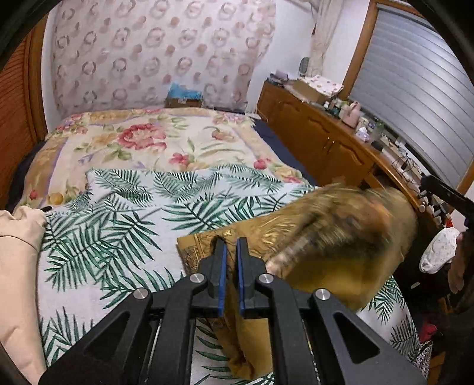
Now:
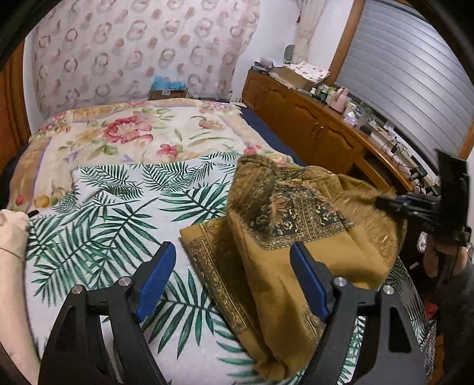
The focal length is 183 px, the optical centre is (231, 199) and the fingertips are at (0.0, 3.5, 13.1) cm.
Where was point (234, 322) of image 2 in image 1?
[213, 320]
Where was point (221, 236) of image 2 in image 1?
[212, 246]
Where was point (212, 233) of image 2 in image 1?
[204, 243]
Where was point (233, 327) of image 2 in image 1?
[212, 325]
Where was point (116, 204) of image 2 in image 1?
[125, 211]
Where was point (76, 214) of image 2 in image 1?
[89, 217]
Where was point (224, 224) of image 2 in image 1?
[216, 236]
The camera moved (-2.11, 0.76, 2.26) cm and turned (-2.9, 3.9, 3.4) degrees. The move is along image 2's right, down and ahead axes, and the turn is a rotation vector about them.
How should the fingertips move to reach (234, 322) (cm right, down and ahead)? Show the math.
In image 1: (213, 320)
Lens distortion: too large to triangulate
Depth by eye ~ 11.7 cm
Right of the camera ~ 0.2 cm
Down from the camera ~ 9.4 cm
From the fingertips = (right, down, depth) - fingertips = (0.2, 9.4, 11.7) - (0.0, 3.5, 13.1) = (0.2, 5.9, -1.4) cm
Between the fingers? no
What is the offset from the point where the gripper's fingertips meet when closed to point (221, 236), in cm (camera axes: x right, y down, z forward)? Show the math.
In image 1: (212, 246)
Lens distortion: small
Corrected for the turn = (212, 246) rotated by (2.9, -3.9, -3.4) degrees = (202, 238)
Parallax in x = 202 - 221 = -19 px
Pixels from centre = 202 - 231 = -29 px
Depth = (focal length * move right - pixels from centre * move ahead) / parallax = (183 * (-2.11) - (-29) * 2.26) / (-19) = (-386.13 - (-65.54)) / (-19) = -320.59 / (-19) = 16.9 cm
Right of the camera = (x - centre x) * depth / focal length = (221 - 231) * 16.9 / 183 = -0.9 cm
Down from the camera = (y - centre y) * depth / focal length = (236 - 199) * 16.9 / 183 = 3.4 cm
From the fingertips = (right, down, depth) - fingertips = (-0.9, 3.4, 16.9) - (0.0, 3.5, 13.1) = (-0.9, -0.1, 3.8) cm
Between the fingers? no
